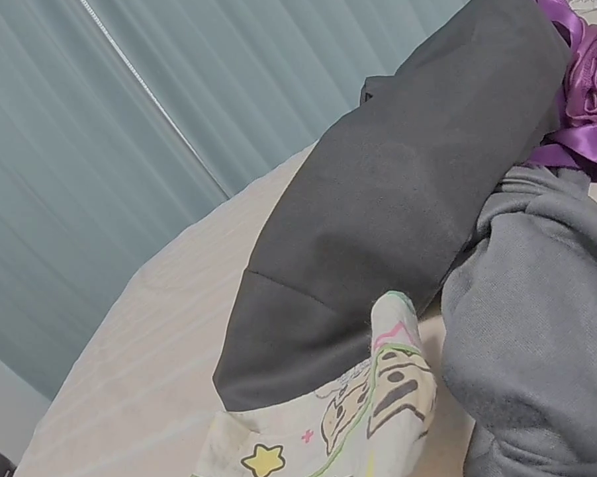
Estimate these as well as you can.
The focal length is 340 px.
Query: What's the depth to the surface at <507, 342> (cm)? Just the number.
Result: 8.0
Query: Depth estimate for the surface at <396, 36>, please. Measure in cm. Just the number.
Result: 116.7
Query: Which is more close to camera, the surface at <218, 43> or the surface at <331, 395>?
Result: surface at <331, 395>
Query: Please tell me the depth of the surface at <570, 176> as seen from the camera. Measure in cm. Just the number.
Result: 17.7
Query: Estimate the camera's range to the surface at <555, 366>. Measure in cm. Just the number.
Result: 6.7
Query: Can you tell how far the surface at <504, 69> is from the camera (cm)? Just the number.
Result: 14.6
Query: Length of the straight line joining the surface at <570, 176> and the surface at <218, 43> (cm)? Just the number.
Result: 126.8
